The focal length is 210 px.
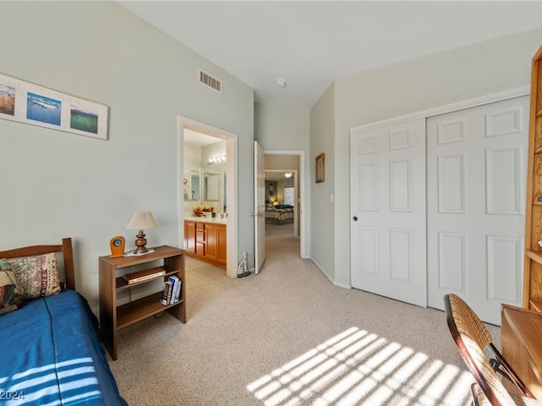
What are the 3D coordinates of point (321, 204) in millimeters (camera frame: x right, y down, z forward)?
(840, 35, 3426)

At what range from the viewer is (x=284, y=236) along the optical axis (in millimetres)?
6405

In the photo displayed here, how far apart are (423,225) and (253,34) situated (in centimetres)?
266

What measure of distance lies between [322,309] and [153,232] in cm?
190

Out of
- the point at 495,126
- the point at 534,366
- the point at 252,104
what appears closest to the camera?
the point at 534,366

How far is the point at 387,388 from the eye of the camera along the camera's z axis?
4.16ft

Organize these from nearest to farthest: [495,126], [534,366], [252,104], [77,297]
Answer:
[534,366] → [77,297] → [495,126] → [252,104]

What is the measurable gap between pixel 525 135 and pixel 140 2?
349 centimetres

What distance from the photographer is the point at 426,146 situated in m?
2.18

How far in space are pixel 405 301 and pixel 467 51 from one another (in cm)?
262

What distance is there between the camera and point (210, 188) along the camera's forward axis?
4.92m

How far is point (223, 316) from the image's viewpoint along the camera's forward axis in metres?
2.08

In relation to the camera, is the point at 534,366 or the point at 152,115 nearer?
the point at 534,366

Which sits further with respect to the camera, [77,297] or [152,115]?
[152,115]

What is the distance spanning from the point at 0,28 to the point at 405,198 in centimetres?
351

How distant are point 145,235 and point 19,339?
3.66 ft

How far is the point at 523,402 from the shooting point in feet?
2.49

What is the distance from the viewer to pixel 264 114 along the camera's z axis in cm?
378

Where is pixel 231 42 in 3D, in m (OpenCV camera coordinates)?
(-0.42, -1.72, 2.27)

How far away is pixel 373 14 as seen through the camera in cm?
183

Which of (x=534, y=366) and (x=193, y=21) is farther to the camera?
(x=193, y=21)

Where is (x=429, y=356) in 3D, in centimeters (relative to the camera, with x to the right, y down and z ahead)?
(116, 112, 149)

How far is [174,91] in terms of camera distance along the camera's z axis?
2.26m
